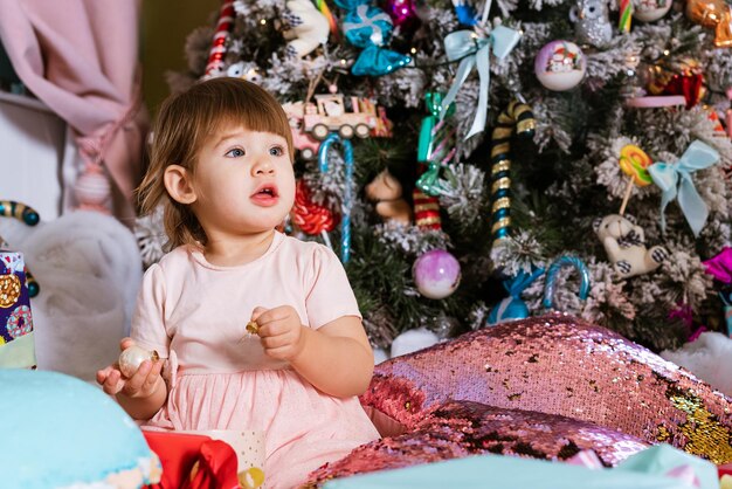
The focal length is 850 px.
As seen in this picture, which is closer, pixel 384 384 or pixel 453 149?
pixel 384 384

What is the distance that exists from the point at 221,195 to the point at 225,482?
37 cm

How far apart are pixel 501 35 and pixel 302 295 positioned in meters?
0.79

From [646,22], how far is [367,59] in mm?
561

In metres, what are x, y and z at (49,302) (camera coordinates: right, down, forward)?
(-0.66, 0.12, 1.76)

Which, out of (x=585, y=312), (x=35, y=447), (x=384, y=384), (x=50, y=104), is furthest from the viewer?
(x=50, y=104)

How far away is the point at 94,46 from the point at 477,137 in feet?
2.97

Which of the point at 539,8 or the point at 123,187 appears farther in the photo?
the point at 123,187

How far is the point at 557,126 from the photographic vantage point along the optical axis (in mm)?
1567

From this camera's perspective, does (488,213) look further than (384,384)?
Yes

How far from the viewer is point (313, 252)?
38.0 inches

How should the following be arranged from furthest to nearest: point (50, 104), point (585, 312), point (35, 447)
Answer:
1. point (50, 104)
2. point (585, 312)
3. point (35, 447)

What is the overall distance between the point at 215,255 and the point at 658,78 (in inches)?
42.8

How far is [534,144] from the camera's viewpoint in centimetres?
169

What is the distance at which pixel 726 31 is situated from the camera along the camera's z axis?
1640mm

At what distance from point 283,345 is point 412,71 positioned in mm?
941

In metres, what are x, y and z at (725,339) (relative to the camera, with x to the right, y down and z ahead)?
(0.64, 0.17, 1.51)

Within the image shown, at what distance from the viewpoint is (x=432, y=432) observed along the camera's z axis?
792 millimetres

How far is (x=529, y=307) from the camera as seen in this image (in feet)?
5.21

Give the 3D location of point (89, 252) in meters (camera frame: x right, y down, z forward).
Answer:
(-0.59, 0.02, 1.82)

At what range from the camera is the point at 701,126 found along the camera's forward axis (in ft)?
5.29

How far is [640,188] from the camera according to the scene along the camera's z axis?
1593 mm

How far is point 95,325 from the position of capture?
177cm
